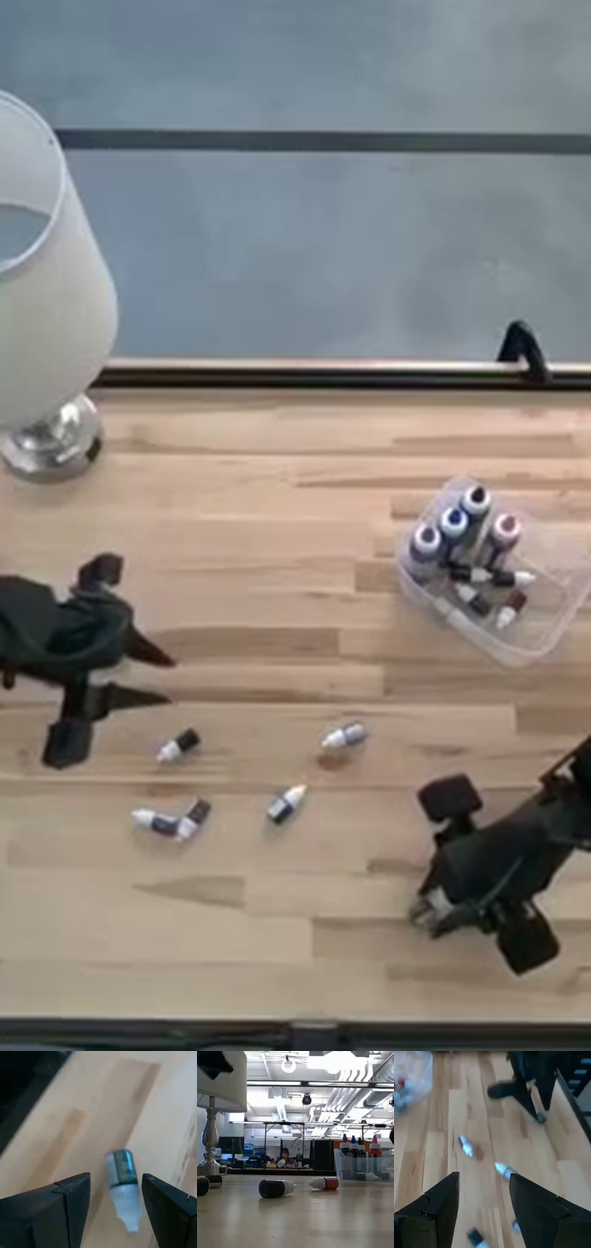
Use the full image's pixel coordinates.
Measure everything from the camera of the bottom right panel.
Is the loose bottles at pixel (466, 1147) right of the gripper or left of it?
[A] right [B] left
B
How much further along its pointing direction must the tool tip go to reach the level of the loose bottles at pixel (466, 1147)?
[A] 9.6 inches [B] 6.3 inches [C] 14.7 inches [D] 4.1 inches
A
